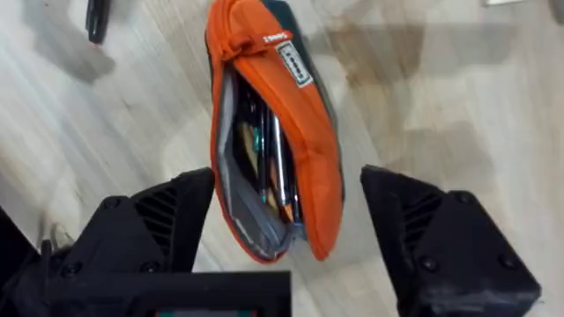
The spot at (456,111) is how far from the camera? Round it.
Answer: 29 cm
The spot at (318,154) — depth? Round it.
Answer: 24 cm
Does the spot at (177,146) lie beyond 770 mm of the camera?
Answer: no
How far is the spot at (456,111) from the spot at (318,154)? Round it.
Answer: 14 cm
